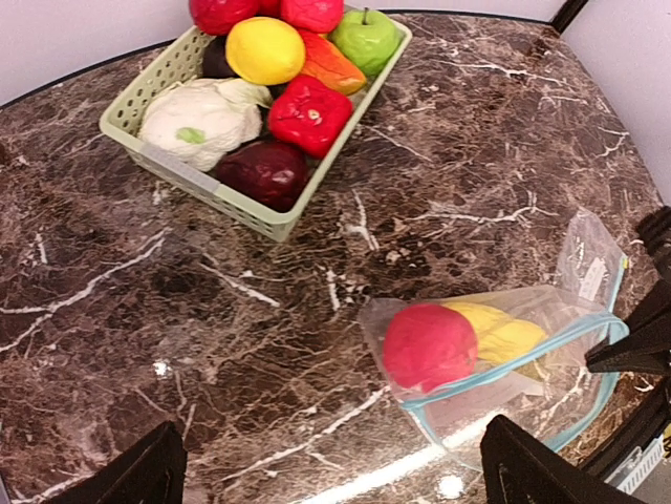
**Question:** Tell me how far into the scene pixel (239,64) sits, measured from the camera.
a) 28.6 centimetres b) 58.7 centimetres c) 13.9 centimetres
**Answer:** a) 28.6 centimetres

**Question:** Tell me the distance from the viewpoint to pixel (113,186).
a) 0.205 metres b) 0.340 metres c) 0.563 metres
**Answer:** b) 0.340 metres

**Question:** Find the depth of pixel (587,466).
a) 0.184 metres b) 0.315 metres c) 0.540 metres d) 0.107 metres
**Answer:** b) 0.315 metres

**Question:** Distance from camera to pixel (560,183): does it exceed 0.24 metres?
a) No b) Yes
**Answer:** b) Yes

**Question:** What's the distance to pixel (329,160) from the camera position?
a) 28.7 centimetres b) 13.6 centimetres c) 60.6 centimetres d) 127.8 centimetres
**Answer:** a) 28.7 centimetres

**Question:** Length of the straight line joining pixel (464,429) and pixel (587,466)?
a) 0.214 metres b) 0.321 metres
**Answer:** a) 0.214 metres

